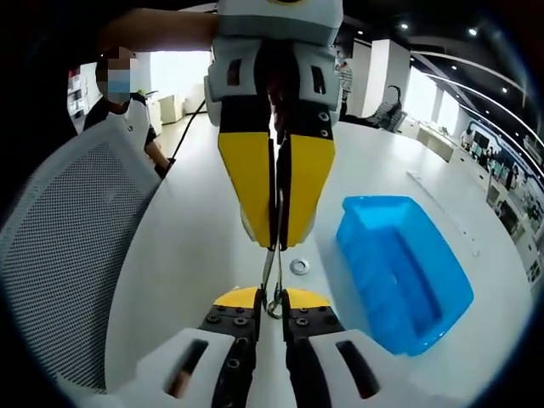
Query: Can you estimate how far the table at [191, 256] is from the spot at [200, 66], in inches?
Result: About 185.4 inches
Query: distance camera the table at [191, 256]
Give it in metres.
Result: About 0.172 metres
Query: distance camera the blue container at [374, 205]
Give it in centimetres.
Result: About 18.7 centimetres
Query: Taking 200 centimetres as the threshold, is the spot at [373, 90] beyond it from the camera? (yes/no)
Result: Yes
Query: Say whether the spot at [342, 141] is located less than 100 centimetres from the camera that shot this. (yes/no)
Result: Yes
